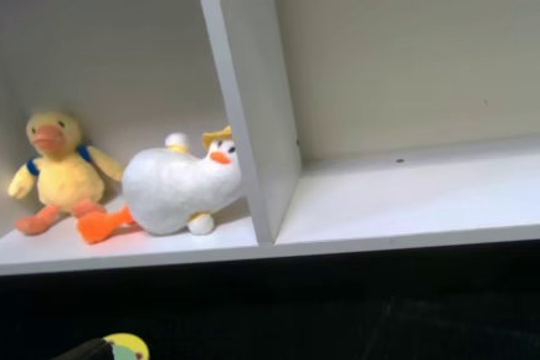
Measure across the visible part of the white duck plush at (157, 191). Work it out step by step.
Real size ≈ 7.3 cm
Edge pixels: (152, 149), (163, 233)
Apparent size = √((163 − 152)² + (233 − 149)²) = 85 px
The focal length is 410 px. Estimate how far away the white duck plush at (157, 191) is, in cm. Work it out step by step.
Distance = focal length × real size ÷ apparent size = 410 × 7.3 ÷ 85 = 35.2 cm
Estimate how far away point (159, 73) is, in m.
0.44
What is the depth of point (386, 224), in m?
0.33
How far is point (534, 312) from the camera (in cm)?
33.6
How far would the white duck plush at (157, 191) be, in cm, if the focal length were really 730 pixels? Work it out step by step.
Distance = focal length × real size ÷ apparent size = 730 × 7.3 ÷ 85 = 62.7 cm
